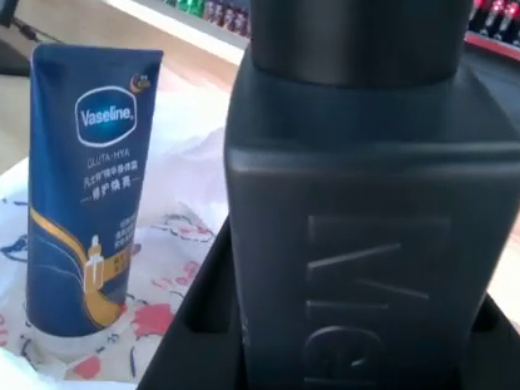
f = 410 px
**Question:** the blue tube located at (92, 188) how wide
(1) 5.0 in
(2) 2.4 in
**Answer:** (2) 2.4 in

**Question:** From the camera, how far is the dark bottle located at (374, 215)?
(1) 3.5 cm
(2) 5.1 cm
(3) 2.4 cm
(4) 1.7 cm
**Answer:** (2) 5.1 cm

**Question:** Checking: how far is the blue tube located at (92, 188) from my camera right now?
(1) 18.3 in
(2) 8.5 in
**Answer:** (2) 8.5 in

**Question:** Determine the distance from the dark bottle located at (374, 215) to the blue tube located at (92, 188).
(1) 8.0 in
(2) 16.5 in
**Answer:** (1) 8.0 in

